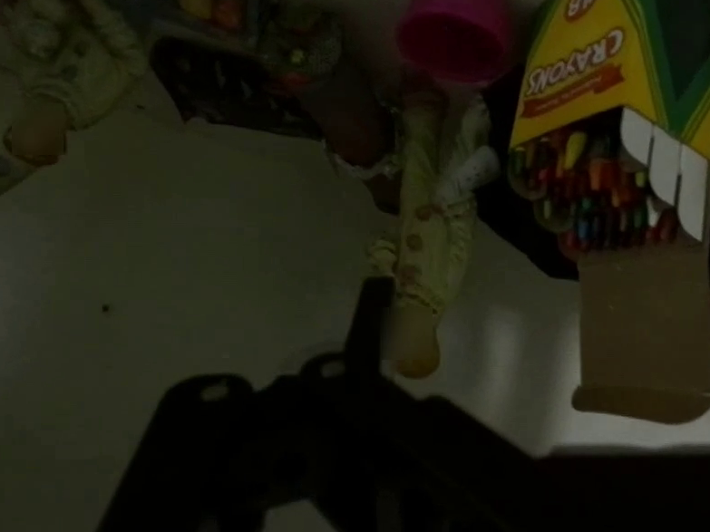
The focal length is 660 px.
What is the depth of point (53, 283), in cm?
53.3
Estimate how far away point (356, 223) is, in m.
0.61
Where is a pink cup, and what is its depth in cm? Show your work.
Pixel: (452, 34)
Edges: (406, 11), (511, 44)
Size in pixels = sqrt((511 - 406)^2 + (44 - 11)^2) = 110 px
Real size ≈ 5.4 cm
Depth = focal length * real size / size in pixels = 660 * 5.4 / 110 = 32.4 cm
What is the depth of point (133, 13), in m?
0.38
